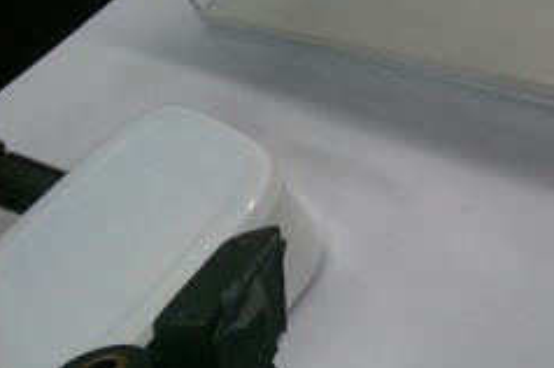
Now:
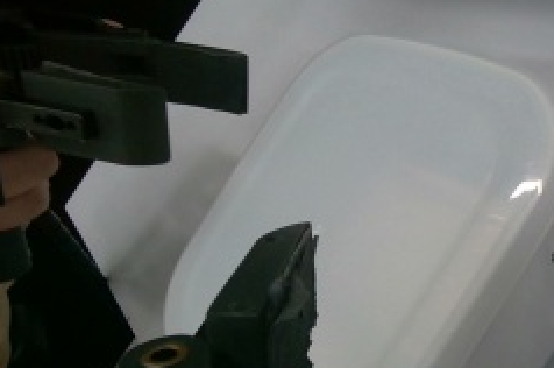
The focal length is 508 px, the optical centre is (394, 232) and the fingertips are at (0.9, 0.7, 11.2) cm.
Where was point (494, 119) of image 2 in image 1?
[238, 166]
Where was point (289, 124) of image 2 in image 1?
[105, 154]
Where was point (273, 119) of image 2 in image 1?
[95, 154]
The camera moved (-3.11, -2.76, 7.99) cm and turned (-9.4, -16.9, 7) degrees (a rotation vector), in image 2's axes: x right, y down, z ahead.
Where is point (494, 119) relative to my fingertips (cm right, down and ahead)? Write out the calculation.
In image 1: (238, 166)
Lens distortion: small
Corrected for the turn = (238, 166) rotated by (9.4, 16.9, -7) degrees = (378, 94)
Parallax in x = 378 - 494 = -116 px
Pixels from centre = 378 - 394 = -16 px
Depth = (focal length · move right - pixels from centre · move ahead) / parallax = (508 · (-3.11) - (-16) · 7.99) / (-116) = (-1579.88 - (-127.84)) / (-116) = -1452.04 / (-116) = 12.5 cm
Right of the camera = (x - centre x) · depth / focal length = (494 - 394) · 12.5 / 508 = 2.5 cm
Down from the camera = (y - centre y) · depth / focal length = (119 - 232) · 12.5 / 508 = -2.8 cm
Offset = (right, down, depth) - fingertips = (2.5, -2.8, 12.5) - (0.9, 0.7, 11.2) = (1.6, -3.5, 1.3) cm
Between the fingers? no
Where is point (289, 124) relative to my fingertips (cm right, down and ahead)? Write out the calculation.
In image 1: (105, 154)
Lens distortion: small, but there's too little parallax to triangulate reliably
Depth by eye ≈ 17.2 cm
Right of the camera = (x - centre x) · depth / focal length = (289 - 394) · 17.2 / 508 = -3.6 cm
Down from the camera = (y - centre y) · depth / focal length = (124 - 232) · 17.2 / 508 = -3.7 cm
Offset = (right, down, depth) - fingertips = (-3.6, -3.7, 17.2) - (0.9, 0.7, 11.2) = (-4.5, -4.4, 6.0) cm
Between the fingers? no
